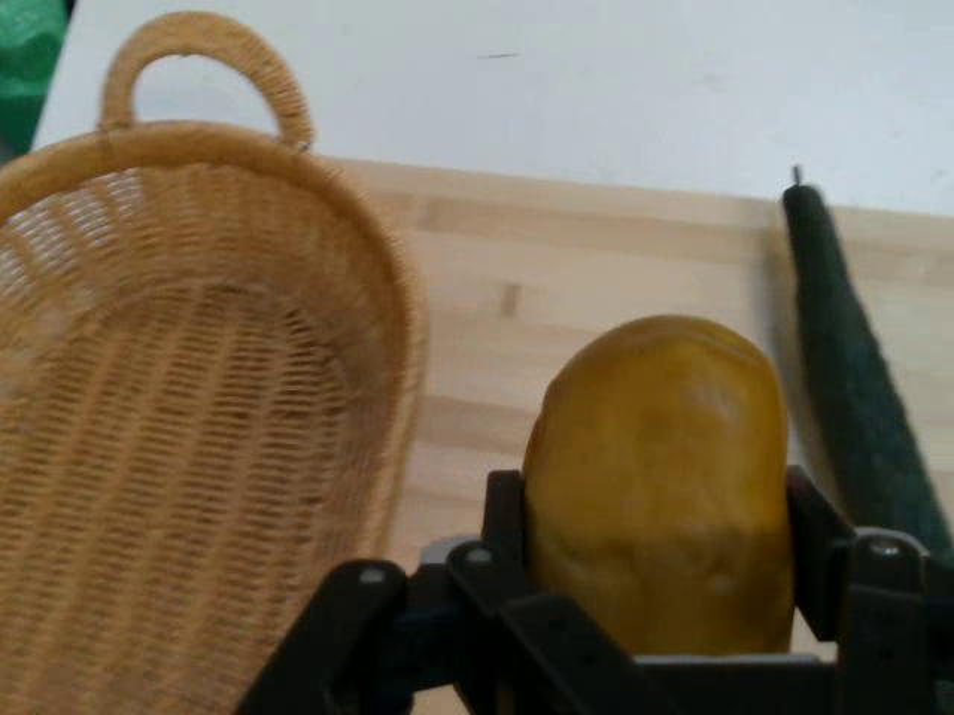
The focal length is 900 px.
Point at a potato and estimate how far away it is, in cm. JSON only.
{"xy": [658, 475], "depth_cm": 15.7}
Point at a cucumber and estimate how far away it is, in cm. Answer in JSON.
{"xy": [857, 388], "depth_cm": 37.4}
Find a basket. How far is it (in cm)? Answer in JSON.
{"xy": [194, 447], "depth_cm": 42.5}
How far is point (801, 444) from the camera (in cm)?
40.0
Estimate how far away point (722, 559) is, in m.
0.152
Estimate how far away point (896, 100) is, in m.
0.491
